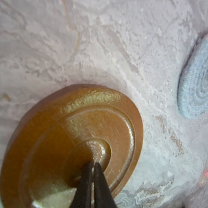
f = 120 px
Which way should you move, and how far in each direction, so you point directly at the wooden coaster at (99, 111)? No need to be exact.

Right by 0 inches / up by 2 inches.

